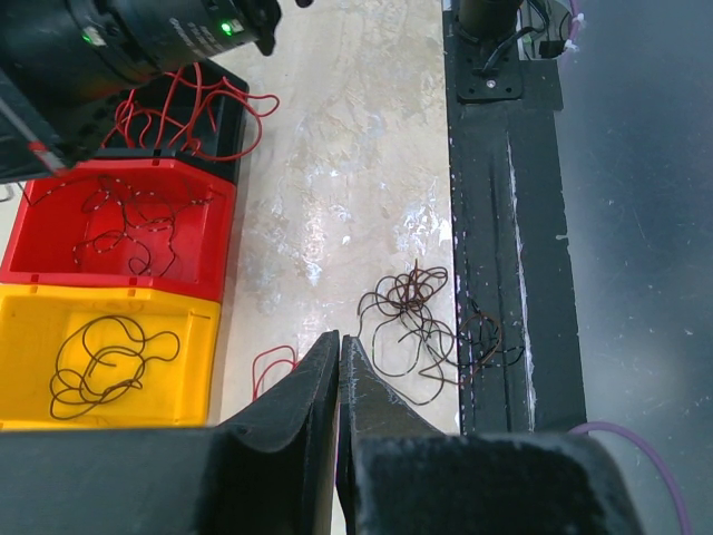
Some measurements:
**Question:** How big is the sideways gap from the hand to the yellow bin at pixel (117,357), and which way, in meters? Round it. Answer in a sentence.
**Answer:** The arm's lateral step to align the jaws with the yellow bin at pixel (117,357) is 0.23 meters to the left.

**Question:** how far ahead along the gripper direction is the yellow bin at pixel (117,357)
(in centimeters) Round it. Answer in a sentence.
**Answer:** To be level with the yellow bin at pixel (117,357), the gripper must still advance 14 centimeters.

